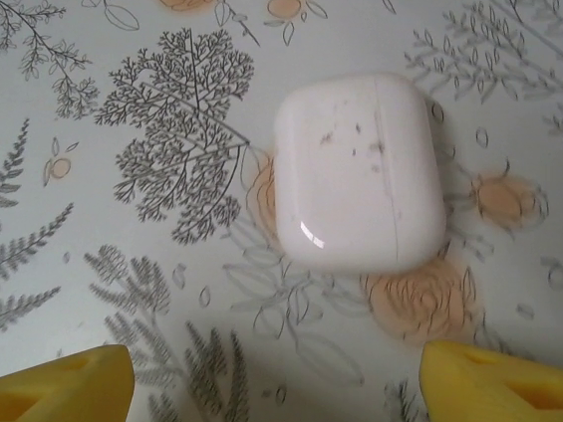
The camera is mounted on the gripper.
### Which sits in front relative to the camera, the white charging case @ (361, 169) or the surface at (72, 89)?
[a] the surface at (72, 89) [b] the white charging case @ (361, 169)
b

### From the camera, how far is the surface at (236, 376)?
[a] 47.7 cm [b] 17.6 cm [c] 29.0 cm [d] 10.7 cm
d

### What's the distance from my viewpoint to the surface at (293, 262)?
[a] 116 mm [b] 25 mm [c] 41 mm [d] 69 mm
a

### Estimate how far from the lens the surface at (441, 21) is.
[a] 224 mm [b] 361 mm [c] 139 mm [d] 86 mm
c

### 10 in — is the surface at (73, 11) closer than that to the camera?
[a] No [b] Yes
b

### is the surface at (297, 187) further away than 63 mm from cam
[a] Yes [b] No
a

